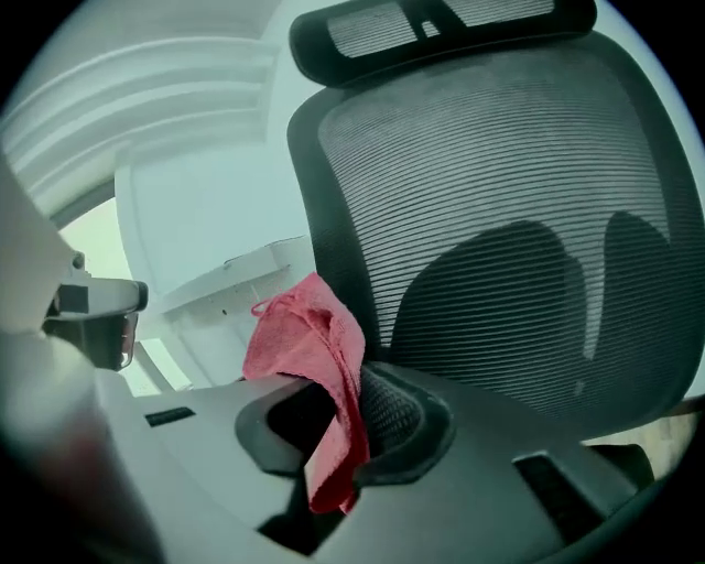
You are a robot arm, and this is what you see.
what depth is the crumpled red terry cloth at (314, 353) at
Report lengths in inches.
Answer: Somewhere near 3.8 inches.
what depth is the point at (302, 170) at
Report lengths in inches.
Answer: Somewhere near 7.3 inches.
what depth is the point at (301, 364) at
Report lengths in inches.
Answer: Somewhere near 3.5 inches.
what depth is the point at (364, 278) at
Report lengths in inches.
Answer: Somewhere near 6.3 inches.
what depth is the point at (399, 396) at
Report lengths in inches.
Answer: Somewhere near 2.5 inches.
